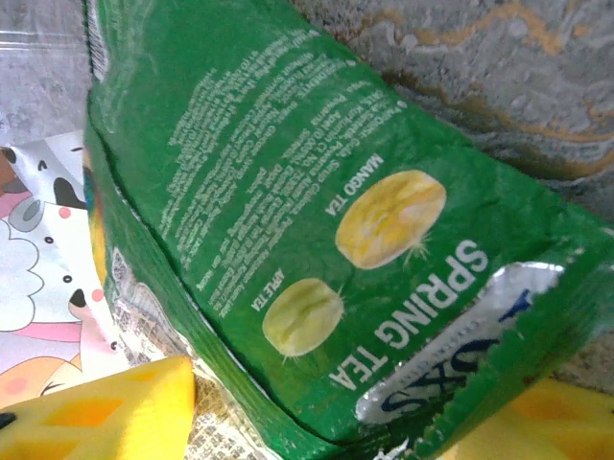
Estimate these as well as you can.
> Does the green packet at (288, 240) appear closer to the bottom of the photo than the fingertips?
no
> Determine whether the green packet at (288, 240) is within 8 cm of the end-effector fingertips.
yes
